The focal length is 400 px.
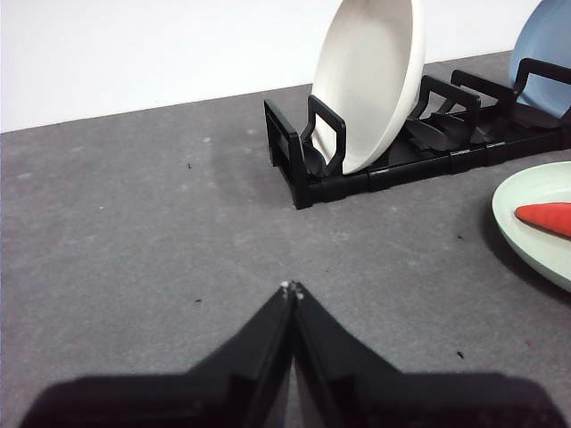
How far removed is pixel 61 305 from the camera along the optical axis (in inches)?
12.33

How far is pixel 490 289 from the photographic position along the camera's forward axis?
11.52 inches

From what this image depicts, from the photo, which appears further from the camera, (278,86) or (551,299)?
(278,86)

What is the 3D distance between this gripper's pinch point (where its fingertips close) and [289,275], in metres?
0.190

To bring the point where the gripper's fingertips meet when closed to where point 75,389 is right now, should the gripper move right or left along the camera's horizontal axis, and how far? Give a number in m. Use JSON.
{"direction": "left", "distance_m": 0.029}

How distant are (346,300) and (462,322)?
0.078 meters

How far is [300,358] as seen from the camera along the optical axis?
0.345 feet

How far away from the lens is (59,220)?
42.0 cm

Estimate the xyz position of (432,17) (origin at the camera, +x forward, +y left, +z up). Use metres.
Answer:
(0.787, -0.271, 0.382)

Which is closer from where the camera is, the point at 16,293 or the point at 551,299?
the point at 551,299

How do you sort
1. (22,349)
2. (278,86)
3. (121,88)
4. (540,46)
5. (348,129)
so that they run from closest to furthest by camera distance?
1. (22,349)
2. (348,129)
3. (540,46)
4. (121,88)
5. (278,86)

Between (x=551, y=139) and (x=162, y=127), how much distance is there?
1.712ft

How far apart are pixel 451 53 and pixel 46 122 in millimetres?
777

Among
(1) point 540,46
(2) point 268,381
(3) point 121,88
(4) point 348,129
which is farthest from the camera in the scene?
(3) point 121,88

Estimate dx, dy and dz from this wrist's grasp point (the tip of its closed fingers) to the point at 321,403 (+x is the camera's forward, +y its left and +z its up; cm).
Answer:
(-5.3, -0.6, -1.0)

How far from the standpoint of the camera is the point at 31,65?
0.639m

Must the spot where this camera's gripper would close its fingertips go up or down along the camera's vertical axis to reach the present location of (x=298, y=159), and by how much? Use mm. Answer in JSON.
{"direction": "up", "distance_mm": 79}

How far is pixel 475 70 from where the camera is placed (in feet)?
2.447

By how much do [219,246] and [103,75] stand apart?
477 mm

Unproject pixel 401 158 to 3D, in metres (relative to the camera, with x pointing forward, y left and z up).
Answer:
(0.459, -0.124, 0.064)

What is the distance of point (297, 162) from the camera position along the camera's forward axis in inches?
14.98

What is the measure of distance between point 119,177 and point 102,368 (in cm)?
28.6

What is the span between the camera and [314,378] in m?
0.086

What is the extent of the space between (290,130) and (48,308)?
245 mm

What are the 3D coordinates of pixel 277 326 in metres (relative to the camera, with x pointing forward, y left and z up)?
(0.098, 0.003, -0.027)

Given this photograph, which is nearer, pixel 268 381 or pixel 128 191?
pixel 268 381

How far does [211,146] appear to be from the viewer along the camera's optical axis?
0.552 meters
